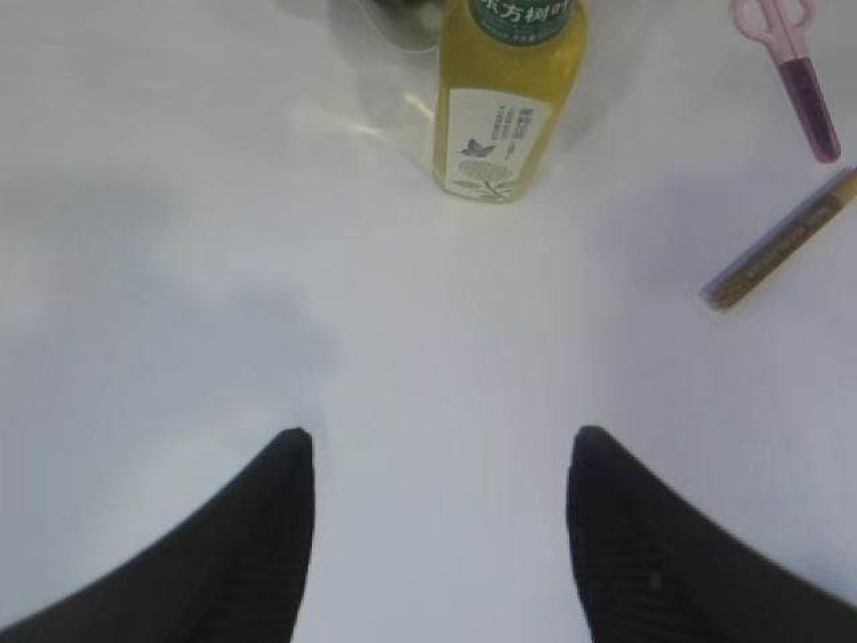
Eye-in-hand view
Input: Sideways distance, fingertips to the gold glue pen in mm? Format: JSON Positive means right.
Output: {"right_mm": 199}
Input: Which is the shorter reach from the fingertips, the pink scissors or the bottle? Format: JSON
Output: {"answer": "bottle"}
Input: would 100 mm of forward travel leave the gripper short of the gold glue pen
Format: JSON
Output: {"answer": true}
